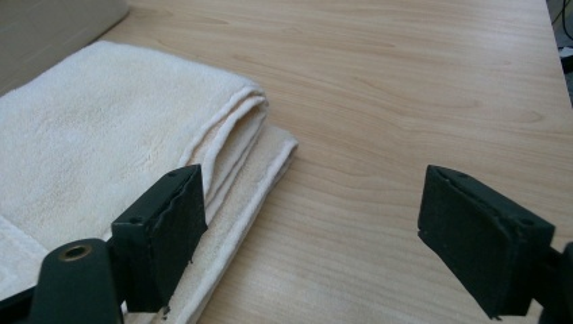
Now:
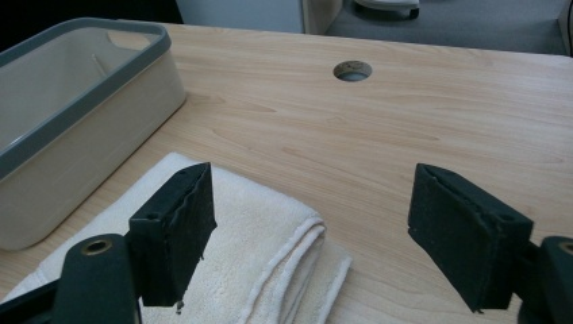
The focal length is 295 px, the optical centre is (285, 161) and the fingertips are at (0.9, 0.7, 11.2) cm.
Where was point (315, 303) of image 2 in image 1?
[255, 175]
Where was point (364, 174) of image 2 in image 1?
[317, 76]
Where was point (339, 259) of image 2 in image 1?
[283, 140]
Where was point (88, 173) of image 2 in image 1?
[4, 71]
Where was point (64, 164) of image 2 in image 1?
out of view
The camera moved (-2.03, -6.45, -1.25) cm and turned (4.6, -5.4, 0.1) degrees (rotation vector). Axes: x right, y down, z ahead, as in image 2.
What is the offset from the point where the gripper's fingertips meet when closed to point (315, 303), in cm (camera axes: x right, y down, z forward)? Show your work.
Match in image 1: (255, 175)
Lens distortion: small
Without the rotation = (255, 175) rotated by (-4.6, 5.4, -0.1) degrees = (283, 199)
Disparity in y = 199 − 303 = -104 px
Pixels from centre = 199 − 161 = 38 px
Depth = (focal length × move down − pixels from centre × move ahead) ÷ disparity = (295 × (-6.45) − 38 × (-1.25)) ÷ (-104) = (-1902.75 − (-47.5)) ÷ (-104) = -1855.25 ÷ (-104) = 17.8 cm
Right of the camera = (x − centre x) × depth ÷ focal length = (315 − 285) × 17.8 ÷ 295 = 1.8 cm
Down from the camera = (y − centre y) × depth ÷ focal length = (303 − 161) × 17.8 ÷ 295 = 8.6 cm
Offset = (right, down, depth) − fingertips = (1.8, 8.6, 17.8) − (0.9, 0.7, 11.2) = (0.9, 7.9, 6.6) cm
If I closed now, would that point be between the fingertips? no
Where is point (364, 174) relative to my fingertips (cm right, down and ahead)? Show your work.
Match in image 1: (317, 76)
Lens distortion: small
Without the rotation = (317, 76) rotated by (-4.6, 5.4, -0.1) degrees = (344, 100)
Disparity in y = 100 − 174 = -74 px
Pixels from centre = 100 − 161 = -61 px
Depth = (focal length × move down − pixels from centre × move ahead) ÷ disparity = (295 × (-6.45) − (-61) × (-1.25)) ÷ (-74) = (-1902.75 − 76.25) ÷ (-74) = -1979 ÷ (-74) = 26.7 cm
Right of the camera = (x − centre x) × depth ÷ focal length = (364 − 285) × 26.7 ÷ 295 = 7.2 cm
Down from the camera = (y − centre y) × depth ÷ focal length = (174 − 161) × 26.7 ÷ 295 = 1.2 cm
Offset = (right, down, depth) − fingertips = (7.2, 1.2, 26.7) − (0.9, 0.7, 11.2) = (6.3, 0.5, 15.5) cm
If I closed now, would that point be between the fingertips? no
